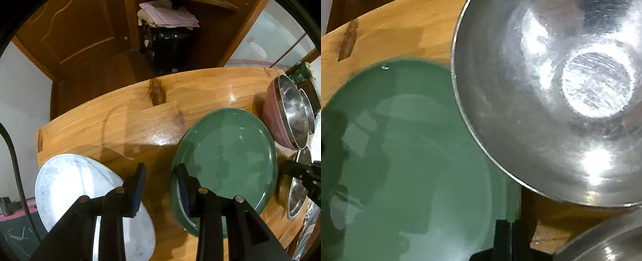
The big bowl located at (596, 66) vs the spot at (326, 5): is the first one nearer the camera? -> Yep.
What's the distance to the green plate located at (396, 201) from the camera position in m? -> ~0.18 m.
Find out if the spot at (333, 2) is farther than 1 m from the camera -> Yep.
